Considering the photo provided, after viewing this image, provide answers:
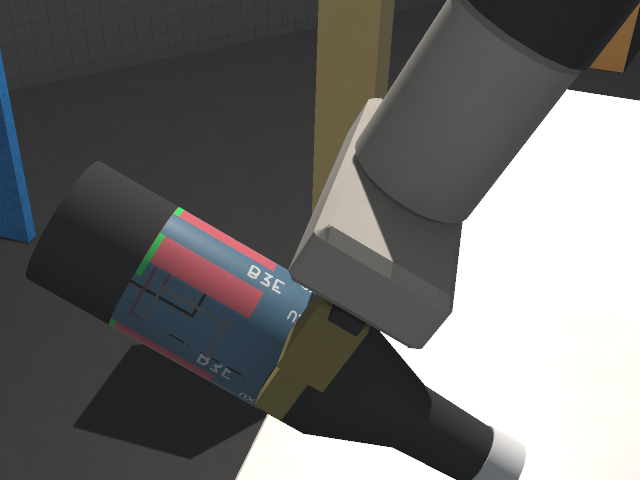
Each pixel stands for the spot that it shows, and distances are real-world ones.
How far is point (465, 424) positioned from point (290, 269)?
0.141 meters

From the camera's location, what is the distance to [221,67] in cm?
299.4

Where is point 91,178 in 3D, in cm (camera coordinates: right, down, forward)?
(-9.5, -2.6, 36.3)

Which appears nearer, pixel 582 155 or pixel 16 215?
pixel 582 155

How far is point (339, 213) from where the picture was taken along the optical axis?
29.6cm

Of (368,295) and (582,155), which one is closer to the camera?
(368,295)

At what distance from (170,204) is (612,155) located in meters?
0.798

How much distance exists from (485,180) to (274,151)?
2236mm

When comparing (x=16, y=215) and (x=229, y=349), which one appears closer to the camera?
(x=229, y=349)

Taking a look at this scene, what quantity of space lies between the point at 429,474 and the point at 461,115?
1.358ft

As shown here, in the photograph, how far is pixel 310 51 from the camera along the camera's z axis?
3130 millimetres

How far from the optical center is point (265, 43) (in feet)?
10.423

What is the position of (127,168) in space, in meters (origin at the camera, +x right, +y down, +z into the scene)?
(-0.536, -0.199, 2.426)

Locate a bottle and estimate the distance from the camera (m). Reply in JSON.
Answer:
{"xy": [243, 324], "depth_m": 0.360}

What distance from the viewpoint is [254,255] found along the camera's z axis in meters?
0.380

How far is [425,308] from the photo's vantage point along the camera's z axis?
11.45 inches

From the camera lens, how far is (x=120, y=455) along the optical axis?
1.595 metres

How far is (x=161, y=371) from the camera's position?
177.6 cm
